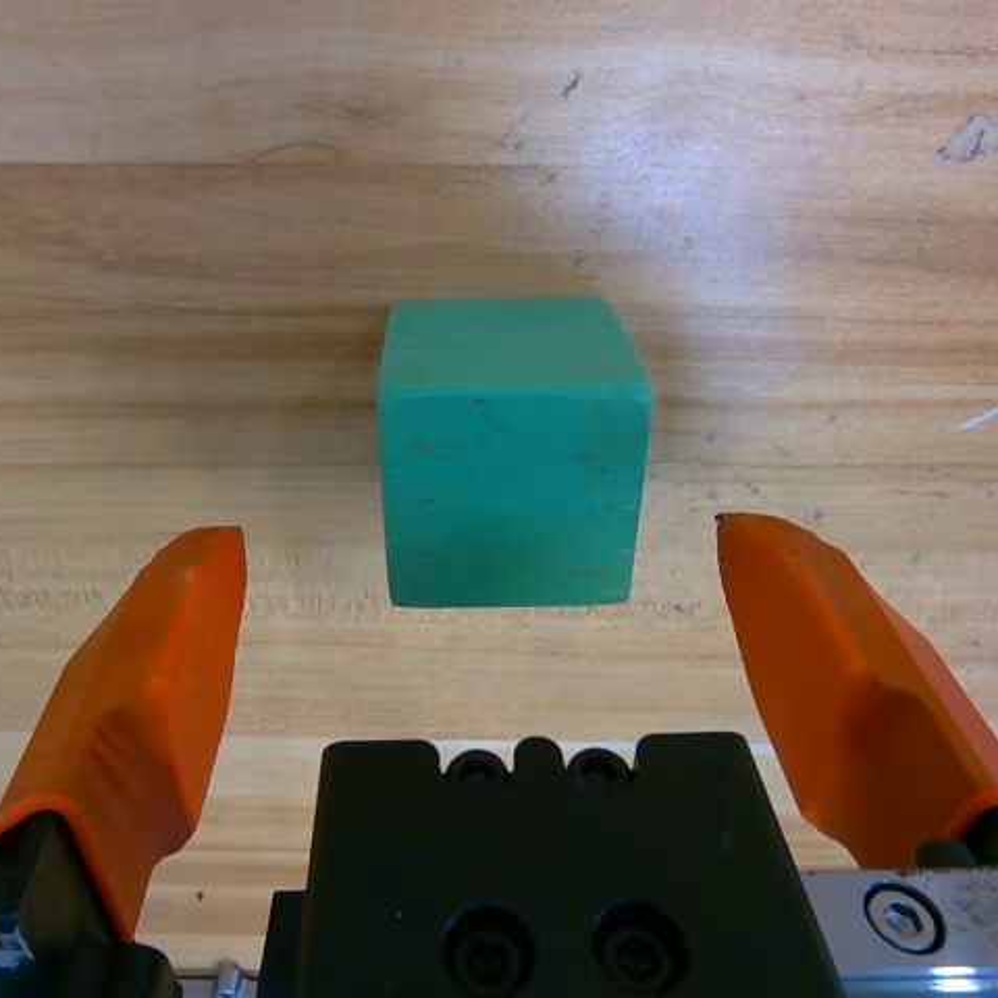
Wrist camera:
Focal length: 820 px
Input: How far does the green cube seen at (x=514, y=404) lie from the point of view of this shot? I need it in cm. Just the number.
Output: 11.7
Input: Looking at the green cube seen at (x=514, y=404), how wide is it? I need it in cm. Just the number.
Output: 3.9
